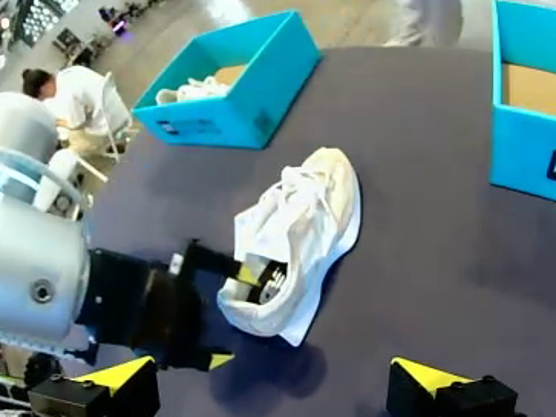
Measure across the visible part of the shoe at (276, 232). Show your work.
Actual size ≈ 13.0 cm
Edge pixels: (241, 213), (332, 263)
Size in the image = √((332 − 241)² + (263 − 213)²) = 104 px
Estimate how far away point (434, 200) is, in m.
0.398
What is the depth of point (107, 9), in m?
5.207
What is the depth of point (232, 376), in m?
0.429
